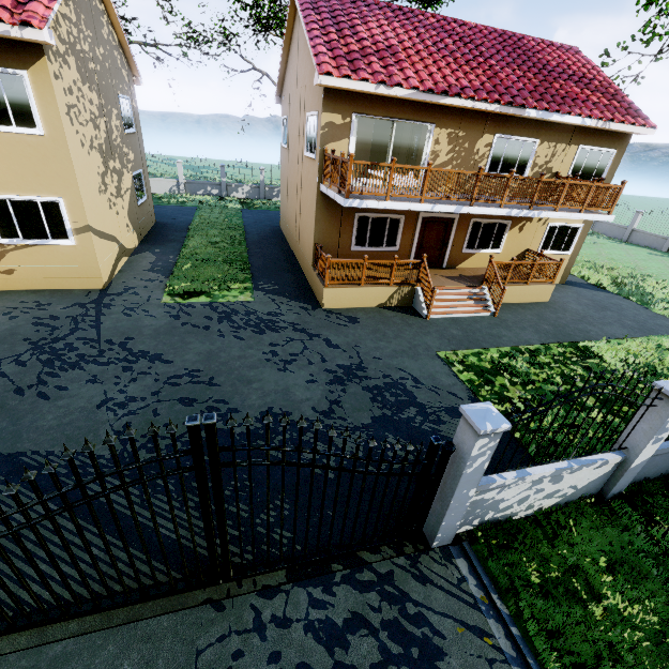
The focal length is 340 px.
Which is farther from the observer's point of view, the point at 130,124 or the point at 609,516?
the point at 130,124

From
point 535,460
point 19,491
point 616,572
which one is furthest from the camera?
point 535,460

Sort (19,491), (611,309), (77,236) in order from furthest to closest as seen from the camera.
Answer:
(611,309) → (77,236) → (19,491)

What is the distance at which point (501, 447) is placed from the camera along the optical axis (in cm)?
708

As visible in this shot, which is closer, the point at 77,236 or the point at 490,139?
the point at 77,236

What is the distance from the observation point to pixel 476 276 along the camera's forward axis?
14.2 metres

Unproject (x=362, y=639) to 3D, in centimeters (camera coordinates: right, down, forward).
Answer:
(34, 368, 411)

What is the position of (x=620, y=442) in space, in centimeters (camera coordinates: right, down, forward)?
(477, 181, 568)

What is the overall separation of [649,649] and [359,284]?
33.6 ft

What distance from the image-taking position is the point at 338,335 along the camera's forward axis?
413 inches

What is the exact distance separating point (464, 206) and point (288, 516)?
9574 mm

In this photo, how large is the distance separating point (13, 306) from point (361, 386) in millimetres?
10478

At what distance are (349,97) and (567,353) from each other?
1053 centimetres

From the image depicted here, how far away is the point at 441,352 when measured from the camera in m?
10.2

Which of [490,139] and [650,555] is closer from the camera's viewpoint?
[650,555]

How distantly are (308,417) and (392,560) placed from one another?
3127 mm

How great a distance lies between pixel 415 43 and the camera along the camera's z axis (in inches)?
475

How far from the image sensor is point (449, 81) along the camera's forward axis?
36.5 feet

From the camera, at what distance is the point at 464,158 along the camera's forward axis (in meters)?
12.7

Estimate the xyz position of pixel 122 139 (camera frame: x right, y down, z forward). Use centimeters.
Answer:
(-895, -822, 1456)

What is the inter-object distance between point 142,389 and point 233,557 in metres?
4.42

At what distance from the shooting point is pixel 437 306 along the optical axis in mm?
12340

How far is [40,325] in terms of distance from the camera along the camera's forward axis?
9417mm
